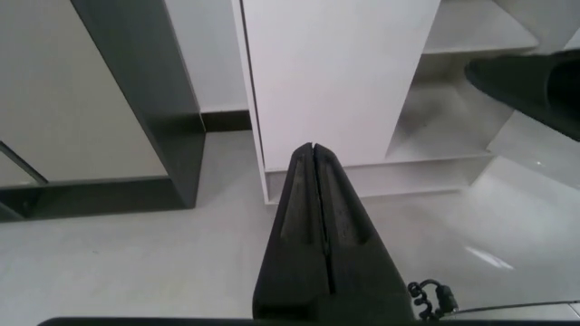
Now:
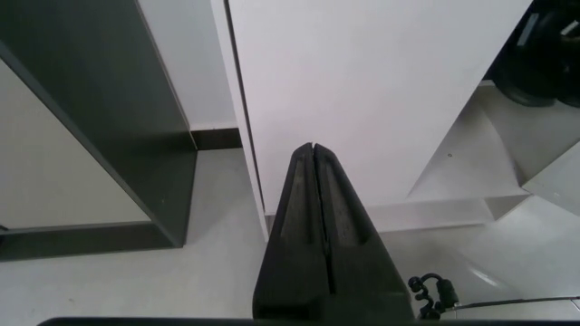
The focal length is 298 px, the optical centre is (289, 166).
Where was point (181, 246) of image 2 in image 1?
[192, 208]
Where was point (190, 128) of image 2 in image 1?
[200, 110]
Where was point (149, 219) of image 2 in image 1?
[167, 176]
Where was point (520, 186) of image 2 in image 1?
[485, 148]
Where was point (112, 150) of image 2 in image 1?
[143, 106]
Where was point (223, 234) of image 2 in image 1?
[229, 200]
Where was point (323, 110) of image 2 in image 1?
[308, 65]
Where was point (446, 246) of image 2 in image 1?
[426, 208]
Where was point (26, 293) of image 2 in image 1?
[59, 247]
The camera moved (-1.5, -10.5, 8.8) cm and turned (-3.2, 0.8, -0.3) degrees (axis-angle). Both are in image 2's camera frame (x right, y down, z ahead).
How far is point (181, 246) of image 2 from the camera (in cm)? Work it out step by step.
Match in image 1: (192, 208)
Lens distortion: small
Without the rotation = (192, 208) rotated by (3.2, -0.8, 0.3) degrees = (188, 191)
Shift in y = 191 - 246 = -55 px
Pixels from centre = 191 - 166 = 25 px
Depth = (focal length * move down - pixels from centre * move ahead) / shift = (298 * (-10.5) - 25 * 8.8) / (-55) = (-3129 - 220) / (-55) = -3349 / (-55) = 60.9 cm
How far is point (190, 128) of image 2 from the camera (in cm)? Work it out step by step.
Match in image 1: (200, 110)
Lens distortion: small
Without the rotation = (200, 110) rotated by (3.2, -0.8, 0.3) degrees = (195, 92)
Shift in y = 92 - 128 = -36 px
Pixels from centre = 92 - 166 = -74 px
Depth = (focal length * move down - pixels from centre * move ahead) / shift = (298 * (-10.5) - (-74) * 8.8) / (-36) = (-3129 - (-651.2)) / (-36) = -2477.8 / (-36) = 68.8 cm
